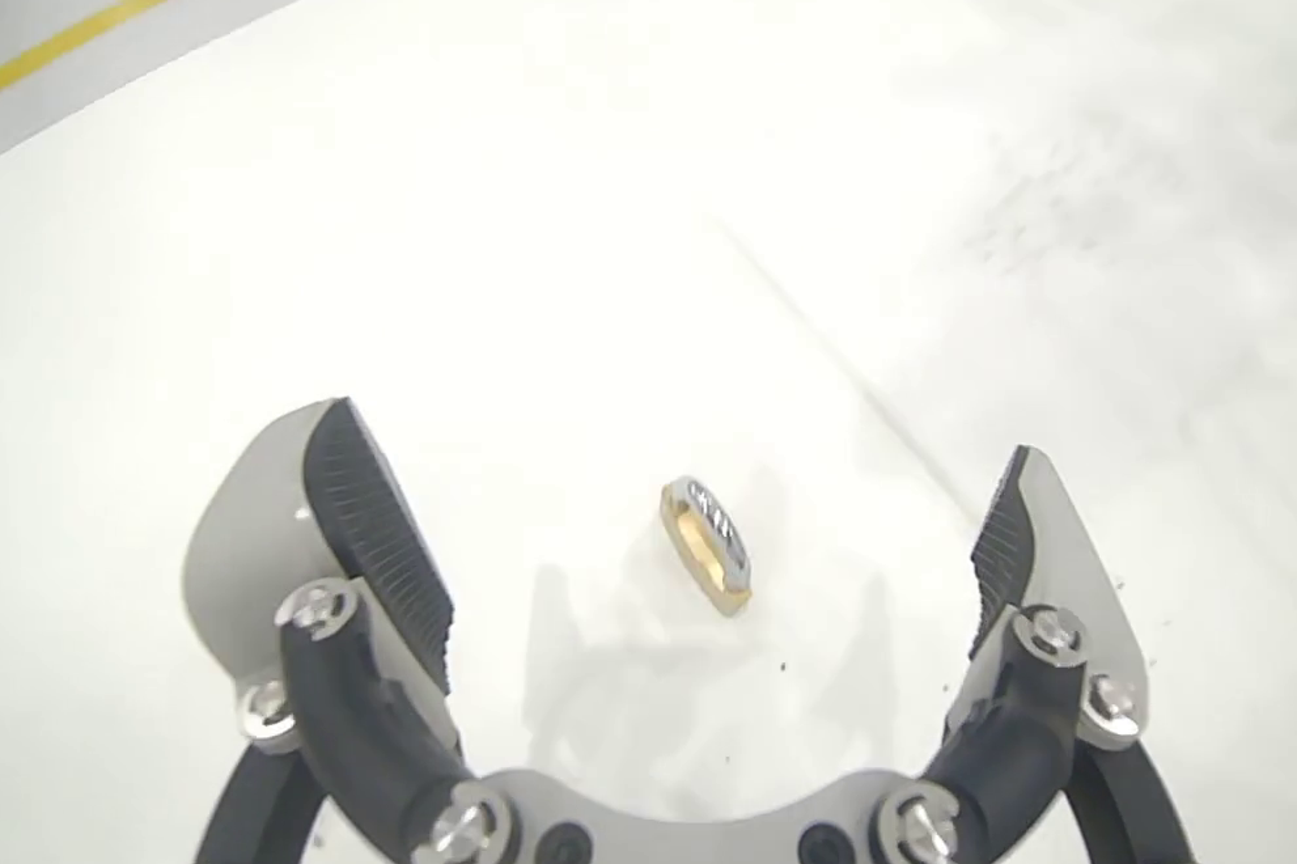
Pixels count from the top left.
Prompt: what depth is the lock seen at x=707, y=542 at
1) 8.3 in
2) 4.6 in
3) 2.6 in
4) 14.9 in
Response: 1

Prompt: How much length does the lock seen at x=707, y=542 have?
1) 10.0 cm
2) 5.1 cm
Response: 2

